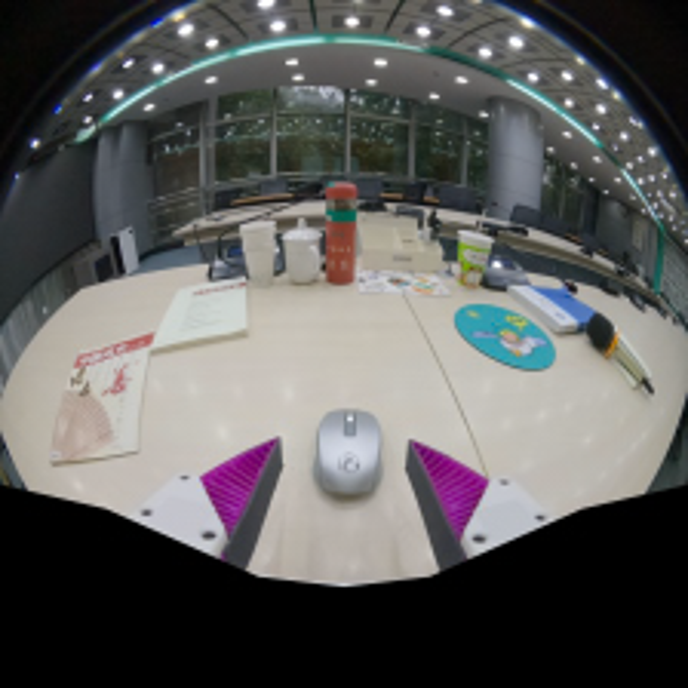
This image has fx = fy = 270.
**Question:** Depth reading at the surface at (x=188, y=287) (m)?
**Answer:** 0.572 m

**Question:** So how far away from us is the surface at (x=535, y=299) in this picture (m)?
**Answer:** 0.533 m

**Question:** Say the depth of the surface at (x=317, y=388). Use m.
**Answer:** 0.325 m

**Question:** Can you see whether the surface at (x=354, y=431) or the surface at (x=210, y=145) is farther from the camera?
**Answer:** The surface at (x=210, y=145)

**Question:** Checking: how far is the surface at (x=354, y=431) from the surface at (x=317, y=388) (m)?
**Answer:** 0.099 m

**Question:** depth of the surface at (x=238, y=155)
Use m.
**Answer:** 3.831 m

